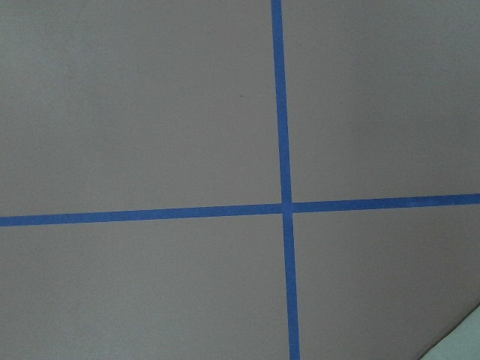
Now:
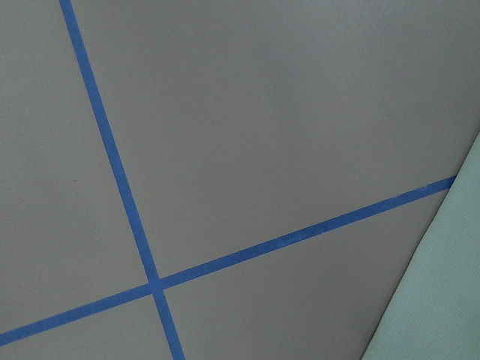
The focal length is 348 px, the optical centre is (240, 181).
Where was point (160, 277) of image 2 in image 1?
[292, 201]
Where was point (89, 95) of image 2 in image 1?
[273, 22]
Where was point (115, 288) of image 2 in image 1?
[252, 199]
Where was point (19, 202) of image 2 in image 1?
[190, 103]
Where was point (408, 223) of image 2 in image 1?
out of view
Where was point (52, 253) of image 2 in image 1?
[206, 154]
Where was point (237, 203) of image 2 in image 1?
[380, 155]
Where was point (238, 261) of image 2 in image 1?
[367, 207]
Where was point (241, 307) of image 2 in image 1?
[357, 249]
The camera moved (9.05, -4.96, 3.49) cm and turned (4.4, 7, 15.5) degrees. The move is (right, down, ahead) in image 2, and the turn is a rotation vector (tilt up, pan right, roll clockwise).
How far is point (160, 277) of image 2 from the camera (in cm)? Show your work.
In image 1: (292, 201)
Lens distortion: small
Corrected for the turn = (292, 201) rotated by (-4.4, -7, -15.5) degrees = (257, 218)
Parallax in x = 257 − 160 = 97 px
Pixels from centre = 257 − 240 = 17 px
Depth = (focal length × move right − pixels from centre × move ahead) ÷ parallax = (348 × 9.05 − 17 × 3.49) ÷ 97 = (3149.4 − 59.33) ÷ 97 = 3090.07 ÷ 97 = 31.9 cm
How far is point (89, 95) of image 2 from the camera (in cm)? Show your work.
In image 1: (273, 22)
Lens distortion: small
Corrected for the turn = (273, 22) rotated by (-4.4, -7, -15.5) degrees = (192, 55)
Parallax in x = 192 − 89 = 103 px
Pixels from centre = 192 − 240 = -48 px
Depth = (focal length × move right − pixels from centre × move ahead) ÷ parallax = (348 × 9.05 − (-48) × 3.49) ÷ 103 = (3149.4 − (-167.52)) ÷ 103 = 3316.92 ÷ 103 = 32.2 cm
